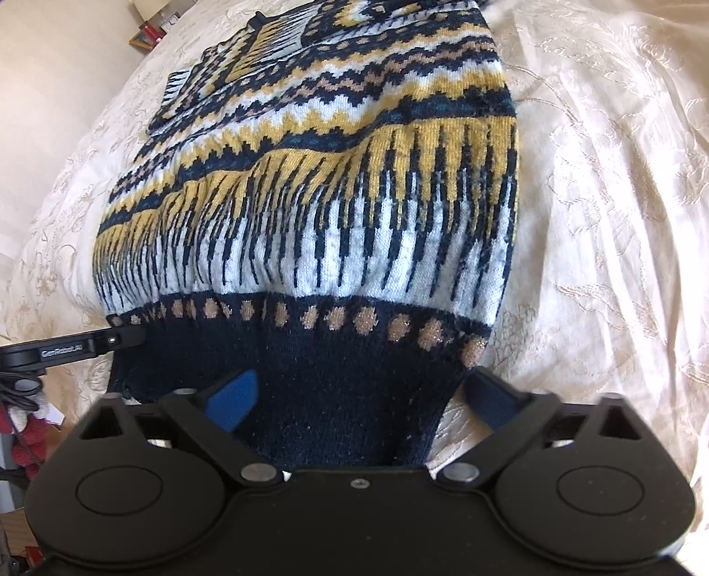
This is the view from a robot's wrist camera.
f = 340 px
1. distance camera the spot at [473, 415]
12.0 centimetres
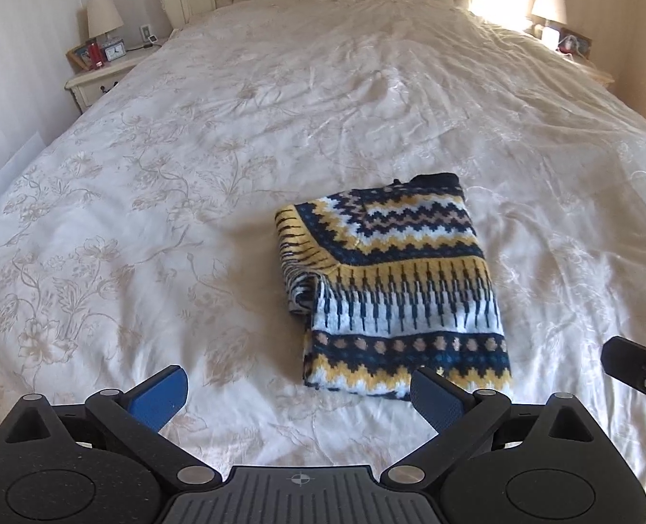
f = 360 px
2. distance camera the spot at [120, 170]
48.6 centimetres
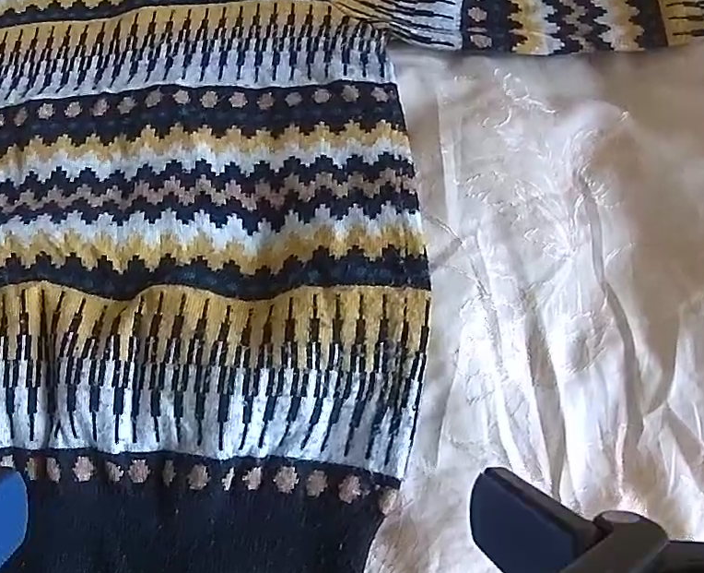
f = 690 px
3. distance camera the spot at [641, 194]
37.2 centimetres
